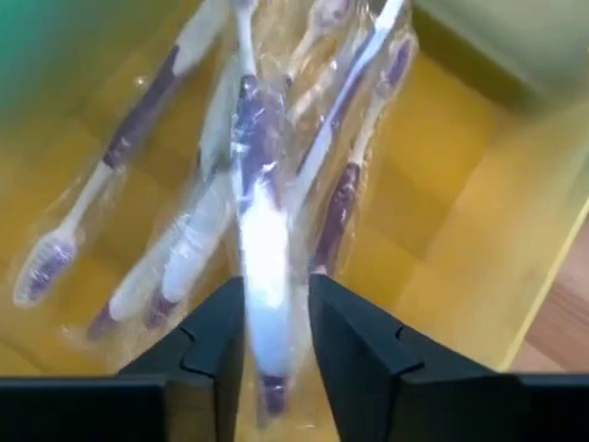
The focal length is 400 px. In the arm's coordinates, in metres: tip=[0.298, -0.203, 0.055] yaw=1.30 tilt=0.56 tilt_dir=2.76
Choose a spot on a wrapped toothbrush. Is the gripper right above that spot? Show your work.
Wrapped toothbrush: at (261, 251)
Spot straight below the gripper: (278, 288)
Error right in the image ≈ -0.005 m
Error up in the image ≈ 0.011 m
Image right, in the arm's axes = (cos(yaw), sin(yaw)) = (cos(1.30), sin(1.30)) = (0.267, 0.964)
Image up, in the arm's axes = (-sin(yaw), cos(yaw)) = (-0.964, 0.267)
Move = error right × image right + error up × image up = -0.005 × (0.267, 0.964) + 0.011 × (-0.964, 0.267) = (-0.012, -0.002) m
Goal = tip + move = (0.298, -0.203) + (-0.012, -0.002) = (0.286, -0.205) m
Length of the move = √((-0.012)² + (-0.002)²) = 0.012 m
Lined up (within 0.02 m)? 0.012 < 0.02, so yes
